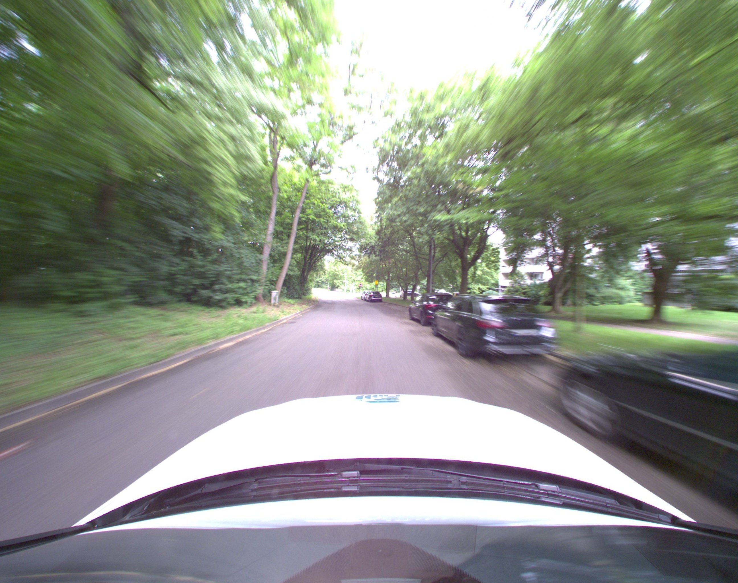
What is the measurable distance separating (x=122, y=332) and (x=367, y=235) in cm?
2799

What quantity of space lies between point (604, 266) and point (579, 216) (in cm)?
1850

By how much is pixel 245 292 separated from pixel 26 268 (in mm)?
8238

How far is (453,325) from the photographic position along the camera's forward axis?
7182 mm

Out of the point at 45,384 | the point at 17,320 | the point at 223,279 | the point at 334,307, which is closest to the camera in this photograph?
the point at 45,384

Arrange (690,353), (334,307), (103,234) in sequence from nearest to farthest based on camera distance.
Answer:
(690,353), (103,234), (334,307)

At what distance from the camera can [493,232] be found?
17.4 m

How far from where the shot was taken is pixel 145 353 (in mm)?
5978

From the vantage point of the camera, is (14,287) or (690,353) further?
(14,287)

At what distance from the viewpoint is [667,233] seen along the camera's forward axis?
690cm

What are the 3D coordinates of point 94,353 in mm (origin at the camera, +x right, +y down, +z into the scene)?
(-5428, 1209, 5354)

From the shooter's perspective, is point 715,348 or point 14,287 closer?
point 715,348

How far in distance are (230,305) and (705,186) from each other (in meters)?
16.4

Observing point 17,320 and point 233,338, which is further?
point 233,338

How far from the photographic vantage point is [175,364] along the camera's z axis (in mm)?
5893

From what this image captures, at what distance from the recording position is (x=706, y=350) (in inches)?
82.6

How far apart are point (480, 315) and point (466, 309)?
163 cm

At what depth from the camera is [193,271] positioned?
15.1 m

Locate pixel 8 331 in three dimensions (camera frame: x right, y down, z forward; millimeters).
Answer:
(-6873, 772, 5189)

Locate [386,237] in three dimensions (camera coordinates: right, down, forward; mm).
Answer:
(1049, -4360, 23199)

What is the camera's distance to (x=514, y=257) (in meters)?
27.7

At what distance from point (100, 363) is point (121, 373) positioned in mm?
542

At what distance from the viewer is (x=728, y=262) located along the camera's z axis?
10.9 meters
